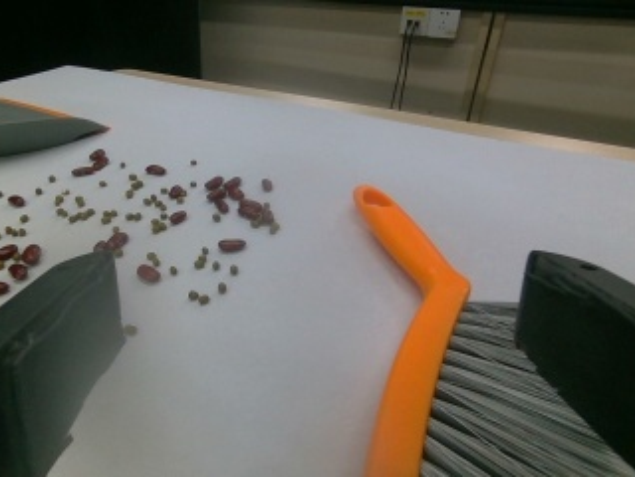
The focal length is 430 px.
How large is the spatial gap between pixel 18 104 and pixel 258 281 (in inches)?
15.24

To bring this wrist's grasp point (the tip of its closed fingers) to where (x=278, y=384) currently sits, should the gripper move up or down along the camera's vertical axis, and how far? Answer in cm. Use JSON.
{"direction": "down", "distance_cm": 5.0}

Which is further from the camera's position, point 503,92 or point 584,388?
point 503,92

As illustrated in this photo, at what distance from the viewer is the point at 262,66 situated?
162.5cm

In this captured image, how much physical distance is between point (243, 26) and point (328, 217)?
1.542 m

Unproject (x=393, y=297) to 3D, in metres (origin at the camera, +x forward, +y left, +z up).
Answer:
(0.213, -0.036, -0.028)

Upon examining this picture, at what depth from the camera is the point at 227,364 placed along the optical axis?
0.172 meters

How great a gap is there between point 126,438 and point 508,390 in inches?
5.57

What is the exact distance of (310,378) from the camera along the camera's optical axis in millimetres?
170

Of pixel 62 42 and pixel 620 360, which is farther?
pixel 62 42

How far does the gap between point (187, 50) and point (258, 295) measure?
159.0 cm

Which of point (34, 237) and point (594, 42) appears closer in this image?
point (34, 237)

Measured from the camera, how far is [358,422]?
15.6cm

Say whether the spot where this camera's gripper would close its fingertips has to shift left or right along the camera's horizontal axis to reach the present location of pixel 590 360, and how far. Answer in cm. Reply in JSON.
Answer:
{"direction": "right", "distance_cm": 4.3}

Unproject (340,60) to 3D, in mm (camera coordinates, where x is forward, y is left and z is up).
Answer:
(1495, -76, 612)

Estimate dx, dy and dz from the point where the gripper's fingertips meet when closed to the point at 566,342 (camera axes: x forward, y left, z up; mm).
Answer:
(-40, -41, -10)

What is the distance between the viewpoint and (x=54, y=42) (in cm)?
116.6

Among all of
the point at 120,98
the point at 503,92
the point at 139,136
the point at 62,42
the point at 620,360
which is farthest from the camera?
the point at 503,92

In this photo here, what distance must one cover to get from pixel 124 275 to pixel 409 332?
0.144 m

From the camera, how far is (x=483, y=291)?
221 millimetres

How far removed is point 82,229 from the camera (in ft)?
0.817

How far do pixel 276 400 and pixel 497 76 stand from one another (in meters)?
1.433

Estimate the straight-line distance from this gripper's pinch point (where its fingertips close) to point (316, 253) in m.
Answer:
0.128

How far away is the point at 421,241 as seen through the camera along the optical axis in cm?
23.3

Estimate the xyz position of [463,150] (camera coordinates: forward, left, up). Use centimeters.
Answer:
(37.8, -12.3, 7.5)

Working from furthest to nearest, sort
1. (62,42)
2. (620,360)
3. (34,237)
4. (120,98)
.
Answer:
(62,42), (120,98), (34,237), (620,360)

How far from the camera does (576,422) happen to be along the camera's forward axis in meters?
0.155
